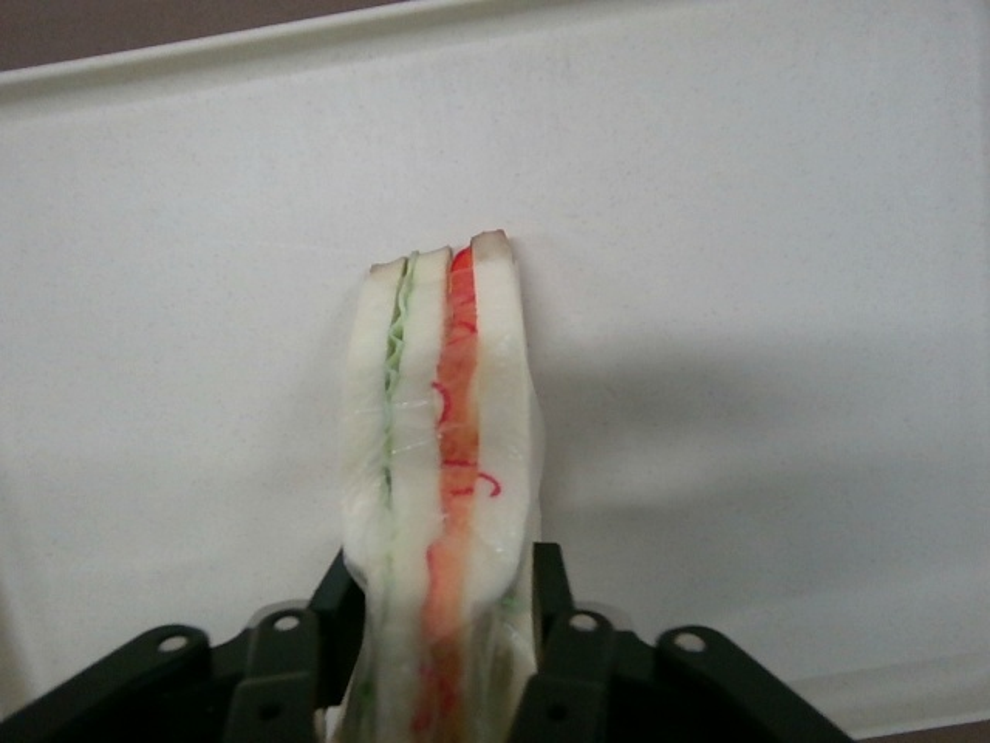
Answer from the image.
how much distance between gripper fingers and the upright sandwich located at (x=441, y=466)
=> Approximately 0.043m.
